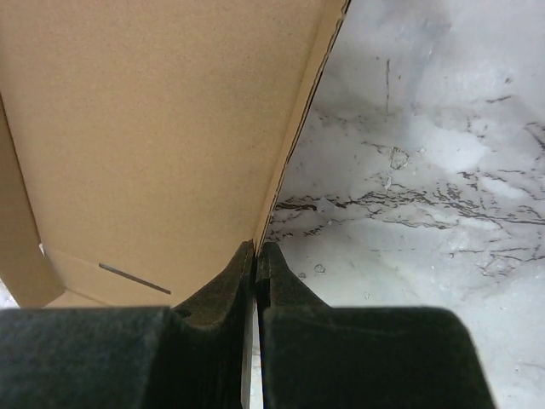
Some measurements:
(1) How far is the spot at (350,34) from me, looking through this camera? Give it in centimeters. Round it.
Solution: It's roughly 15 cm from the lens.
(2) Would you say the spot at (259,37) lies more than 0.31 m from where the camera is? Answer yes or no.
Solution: no
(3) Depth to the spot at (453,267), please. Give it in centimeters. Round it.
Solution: I'd say 16 cm.
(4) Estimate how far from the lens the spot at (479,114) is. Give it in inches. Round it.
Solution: Maybe 5 in.
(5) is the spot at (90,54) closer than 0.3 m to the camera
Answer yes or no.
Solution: yes
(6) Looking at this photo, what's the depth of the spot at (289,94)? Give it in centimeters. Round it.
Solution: Estimated at 13 cm.
